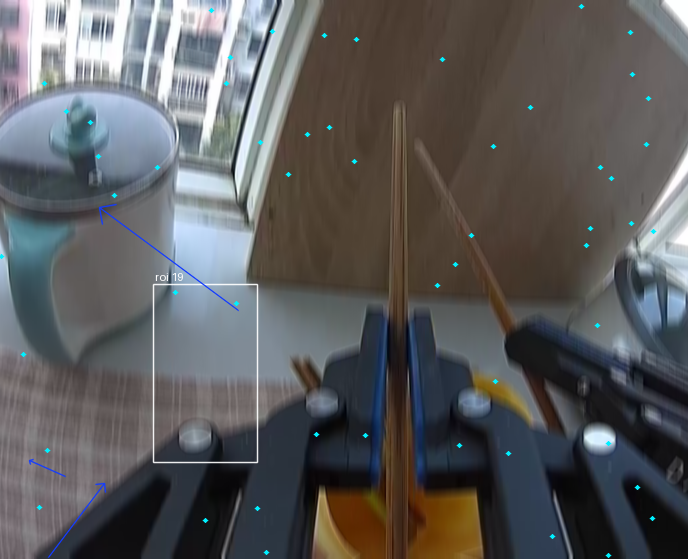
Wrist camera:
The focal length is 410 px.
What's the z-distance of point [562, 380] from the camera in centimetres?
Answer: 13.5 cm.
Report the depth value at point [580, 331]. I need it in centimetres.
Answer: 44.5 cm.
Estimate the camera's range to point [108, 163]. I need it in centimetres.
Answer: 24.0 cm.
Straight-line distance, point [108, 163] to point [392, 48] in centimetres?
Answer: 23.1 cm.
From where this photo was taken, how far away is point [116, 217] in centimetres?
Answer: 23.3 cm.
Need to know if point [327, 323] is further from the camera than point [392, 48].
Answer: Yes.
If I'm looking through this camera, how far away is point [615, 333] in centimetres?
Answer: 37.0 cm.
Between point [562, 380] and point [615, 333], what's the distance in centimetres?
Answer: 31.7 cm.
